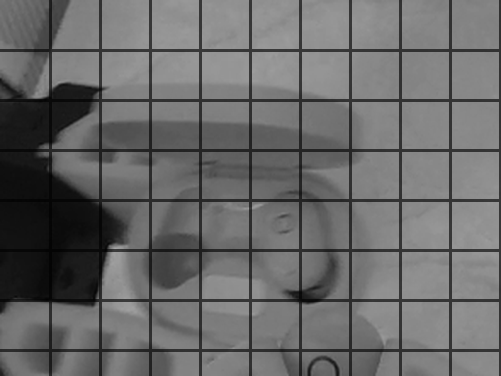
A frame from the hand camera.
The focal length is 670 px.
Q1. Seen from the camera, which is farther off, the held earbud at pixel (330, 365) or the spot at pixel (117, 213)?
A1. spot at pixel (117, 213)

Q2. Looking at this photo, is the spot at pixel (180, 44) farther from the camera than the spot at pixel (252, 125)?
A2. yes

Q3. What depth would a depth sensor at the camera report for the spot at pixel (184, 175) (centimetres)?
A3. 16.6

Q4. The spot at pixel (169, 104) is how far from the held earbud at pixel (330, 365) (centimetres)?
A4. 6.5

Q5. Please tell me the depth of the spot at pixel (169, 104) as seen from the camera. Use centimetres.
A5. 13.2

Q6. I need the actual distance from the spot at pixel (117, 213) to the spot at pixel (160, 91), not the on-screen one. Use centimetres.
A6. 7.0

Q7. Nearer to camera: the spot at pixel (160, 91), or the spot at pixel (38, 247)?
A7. spot at pixel (160, 91)

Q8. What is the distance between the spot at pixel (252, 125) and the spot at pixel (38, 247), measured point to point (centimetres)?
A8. 10.2

